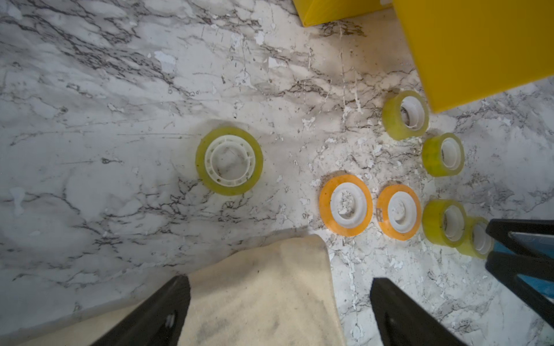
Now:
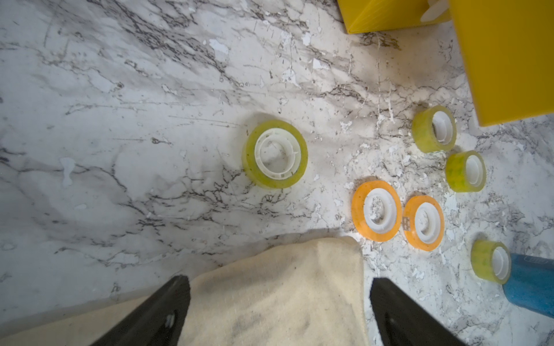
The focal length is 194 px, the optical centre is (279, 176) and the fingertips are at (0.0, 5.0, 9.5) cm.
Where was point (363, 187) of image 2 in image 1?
[329, 183]
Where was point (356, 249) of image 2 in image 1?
[321, 247]
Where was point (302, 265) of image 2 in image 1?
[266, 268]
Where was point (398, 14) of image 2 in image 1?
[352, 1]
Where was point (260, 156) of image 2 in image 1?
[213, 164]
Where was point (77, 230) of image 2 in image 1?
[33, 256]
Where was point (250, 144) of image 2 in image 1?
[200, 154]
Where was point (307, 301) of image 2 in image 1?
[275, 302]
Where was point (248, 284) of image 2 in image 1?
[209, 292]
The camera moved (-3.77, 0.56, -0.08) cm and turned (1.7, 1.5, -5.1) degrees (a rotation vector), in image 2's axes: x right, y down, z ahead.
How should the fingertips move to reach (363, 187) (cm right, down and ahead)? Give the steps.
In image 1: (329, 183)
Lens distortion: small
Without the rotation = (329, 183) rotated by (-1.7, -1.5, 5.1) degrees = (323, 193)
Shift in x = 323 - 363 = -40 px
Pixels from centre = 323 - 279 = 44 px
Depth = (focal length * move right - pixels from centre * move ahead) / shift = (194 * (-3.77) - 44 * (-0.08)) / (-40) = (-731.38 - (-3.52)) / (-40) = -727.86 / (-40) = 18.2 cm
Right of the camera = (x - centre x) * depth / focal length = (363 - 279) * 18.2 / 194 = 7.9 cm
Down from the camera = (y - centre y) * depth / focal length = (187 - 176) * 18.2 / 194 = 1.0 cm
From the fingertips = (right, down, depth) - fingertips = (7.9, 1.0, 18.2) - (0.0, 5.0, 9.5) = (7.9, -4.0, 8.7) cm
Between the fingers? no
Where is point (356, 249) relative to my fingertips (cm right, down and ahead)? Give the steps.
In image 1: (321, 247)
Lens distortion: small
Without the rotation = (321, 247) rotated by (-1.7, -1.5, 5.1) degrees = (309, 256)
Shift in x = 309 - 356 = -47 px
Pixels from centre = 309 - 279 = 30 px
Depth = (focal length * move right - pixels from centre * move ahead) / shift = (194 * (-3.77) - 30 * (-0.08)) / (-47) = (-731.38 - (-2.4)) / (-47) = -728.98 / (-47) = 15.5 cm
Right of the camera ~ 6.2 cm
Down from the camera ~ 5.4 cm
From the fingertips = (right, down, depth) - fingertips = (6.2, 5.4, 15.5) - (0.0, 5.0, 9.5) = (6.2, 0.4, 6.0) cm
Between the fingers? no
